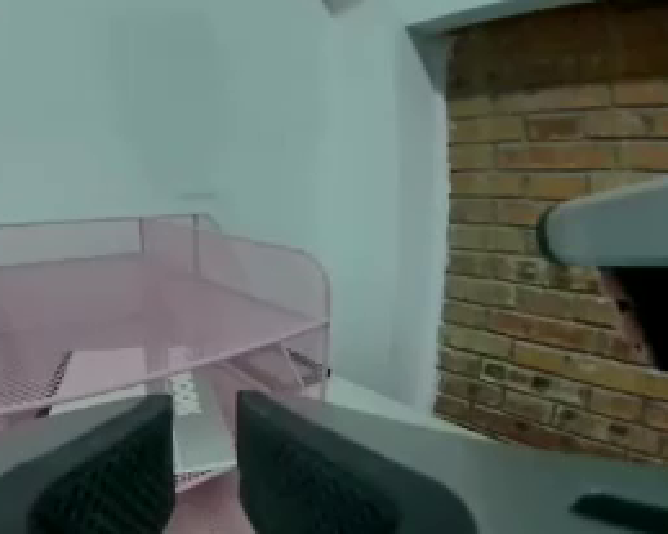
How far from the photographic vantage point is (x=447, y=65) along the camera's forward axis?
85.2 centimetres

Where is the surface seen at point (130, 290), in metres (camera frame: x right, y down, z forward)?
(-0.256, 0.035, 0.451)

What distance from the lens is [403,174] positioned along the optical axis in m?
0.787

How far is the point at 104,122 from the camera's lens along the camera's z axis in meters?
0.432

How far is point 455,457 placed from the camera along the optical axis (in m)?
0.083

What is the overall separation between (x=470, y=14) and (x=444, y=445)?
82.6 cm

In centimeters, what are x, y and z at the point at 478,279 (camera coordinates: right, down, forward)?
(32.0, 3.1, 89.6)

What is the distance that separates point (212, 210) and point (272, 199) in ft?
0.440

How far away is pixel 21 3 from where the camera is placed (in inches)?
12.05

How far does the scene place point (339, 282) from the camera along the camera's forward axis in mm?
860

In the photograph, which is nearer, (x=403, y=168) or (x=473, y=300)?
(x=403, y=168)

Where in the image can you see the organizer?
[132,310]

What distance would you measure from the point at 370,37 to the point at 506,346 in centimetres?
71.1

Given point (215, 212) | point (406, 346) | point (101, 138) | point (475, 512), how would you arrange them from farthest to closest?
point (406, 346) → point (215, 212) → point (101, 138) → point (475, 512)

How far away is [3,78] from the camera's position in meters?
0.313

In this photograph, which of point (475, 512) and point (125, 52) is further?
point (125, 52)

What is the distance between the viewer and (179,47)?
50.1 cm

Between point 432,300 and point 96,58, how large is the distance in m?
0.839
